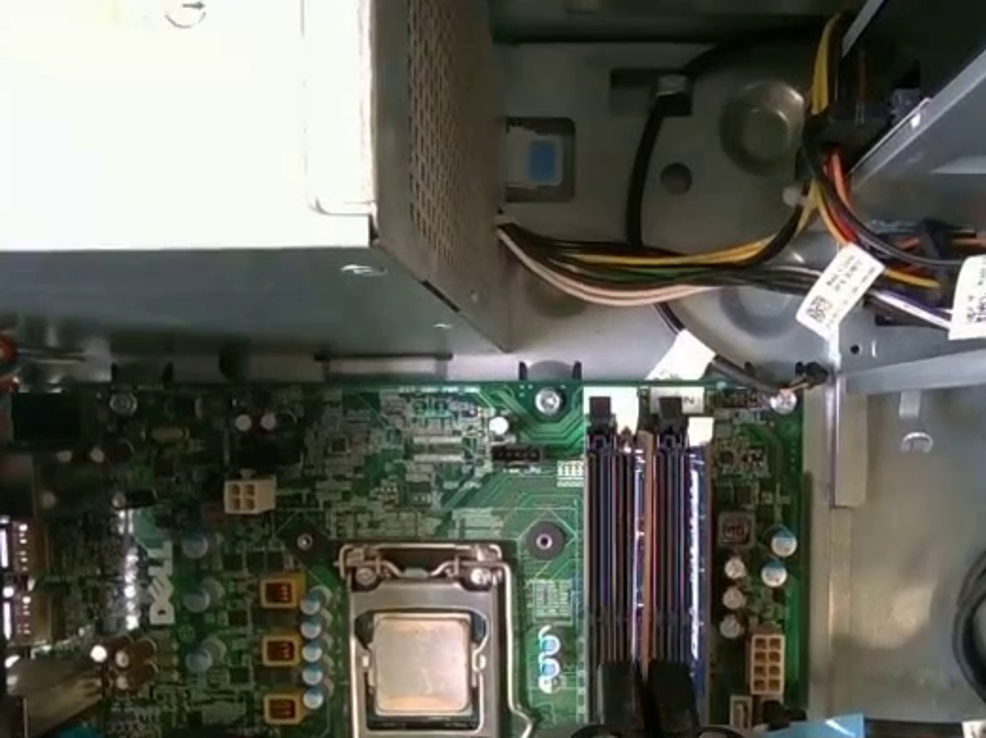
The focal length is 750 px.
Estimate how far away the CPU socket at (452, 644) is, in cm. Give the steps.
True size ≈ 4.9 cm
Endpoints: (352, 651), (510, 640)
Size in pixels = sqrt((510 - 352)^2 + (651 - 640)^2) = 158 px
Depth = focal length * true size / size in pixels = 750 * 4.9 / 158 = 23.3 cm
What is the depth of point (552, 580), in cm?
23.2
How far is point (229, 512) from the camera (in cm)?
22.1
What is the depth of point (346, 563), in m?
0.230
